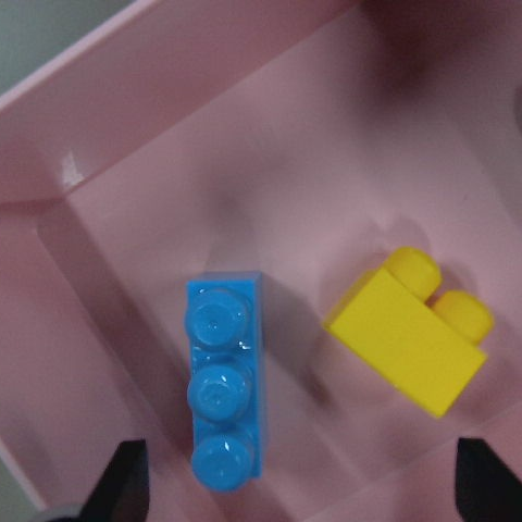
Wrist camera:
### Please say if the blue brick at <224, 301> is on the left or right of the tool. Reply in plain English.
To grasp the blue brick at <224, 301>, the jaws have to slide left.

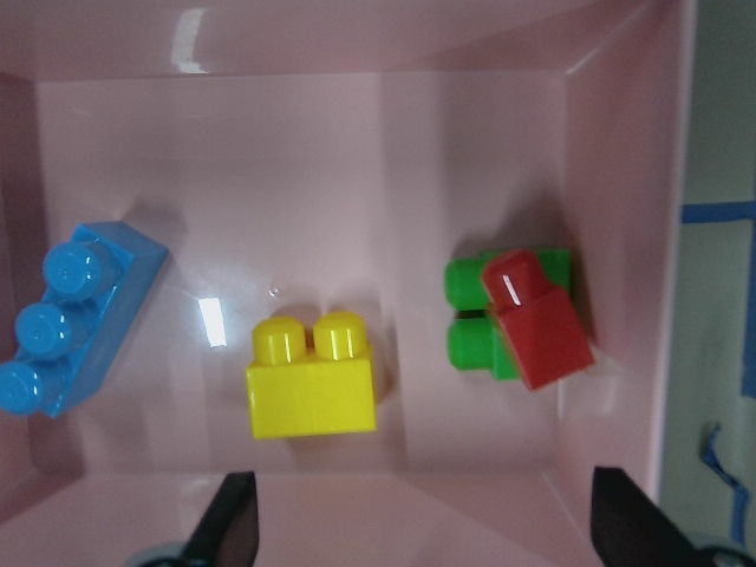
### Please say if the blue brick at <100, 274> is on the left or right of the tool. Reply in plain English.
To grasp the blue brick at <100, 274>, the jaws have to slide left.

